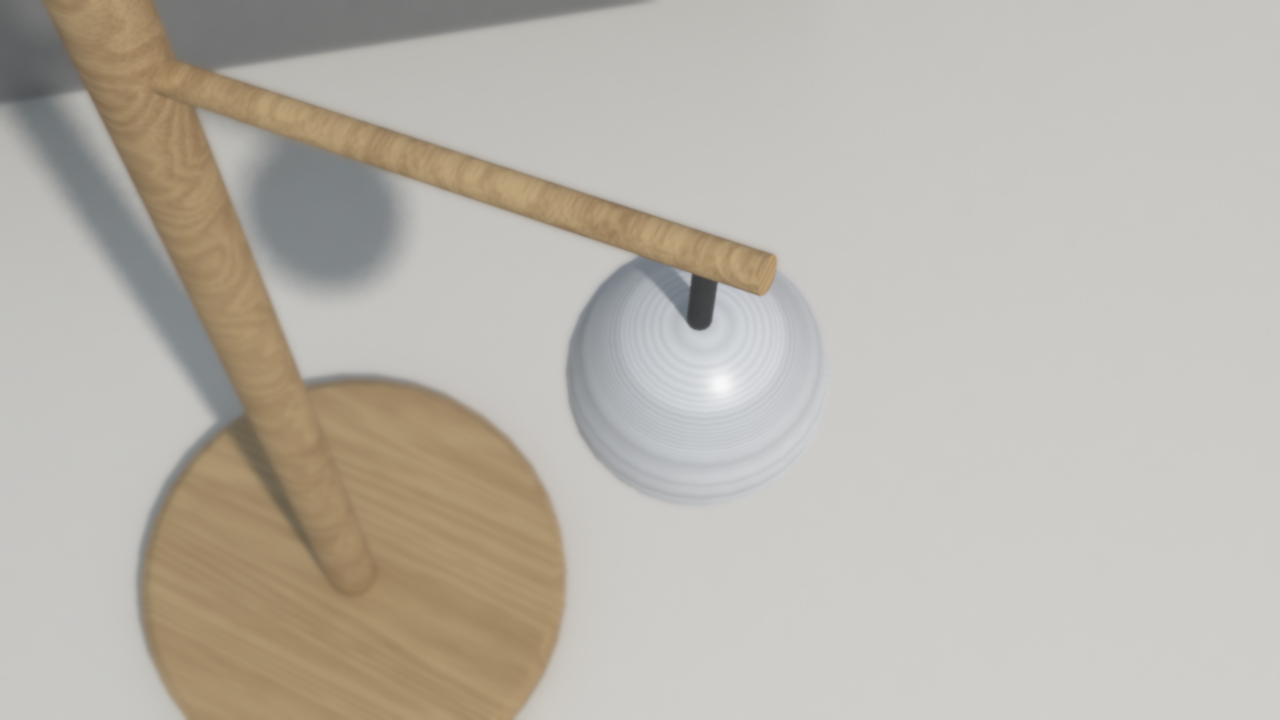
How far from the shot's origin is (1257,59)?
61.7 centimetres

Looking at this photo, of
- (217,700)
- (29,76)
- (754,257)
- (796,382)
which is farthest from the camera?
(29,76)

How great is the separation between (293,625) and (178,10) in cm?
18.3

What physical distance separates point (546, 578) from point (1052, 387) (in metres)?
0.160

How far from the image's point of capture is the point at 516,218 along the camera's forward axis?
1.940 feet

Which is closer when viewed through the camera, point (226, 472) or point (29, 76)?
point (226, 472)

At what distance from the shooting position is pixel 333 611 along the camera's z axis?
1.748 feet

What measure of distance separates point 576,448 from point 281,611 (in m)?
0.095

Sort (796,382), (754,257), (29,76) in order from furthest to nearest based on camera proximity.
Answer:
(29,76) > (796,382) > (754,257)

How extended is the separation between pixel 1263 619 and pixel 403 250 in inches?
10.60

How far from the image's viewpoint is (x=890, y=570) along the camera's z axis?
555mm

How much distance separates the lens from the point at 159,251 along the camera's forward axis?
58.5 cm

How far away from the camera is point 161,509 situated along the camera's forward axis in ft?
1.786

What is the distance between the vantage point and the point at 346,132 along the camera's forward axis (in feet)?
0.854

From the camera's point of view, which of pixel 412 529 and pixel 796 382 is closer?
pixel 796 382

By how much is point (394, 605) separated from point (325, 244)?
0.117 meters

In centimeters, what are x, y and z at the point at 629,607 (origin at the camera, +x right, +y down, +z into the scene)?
(-0.3, 6.9, 54.9)

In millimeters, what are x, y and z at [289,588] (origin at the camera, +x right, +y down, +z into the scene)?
(-95, 62, 535)

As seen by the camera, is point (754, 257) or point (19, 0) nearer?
point (754, 257)

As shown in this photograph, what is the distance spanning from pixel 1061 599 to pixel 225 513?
0.234 meters

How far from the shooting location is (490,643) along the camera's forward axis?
20.89 inches

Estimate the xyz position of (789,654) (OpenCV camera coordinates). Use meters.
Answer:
(0.041, 0.082, 0.546)

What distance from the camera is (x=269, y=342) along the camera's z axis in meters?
0.366
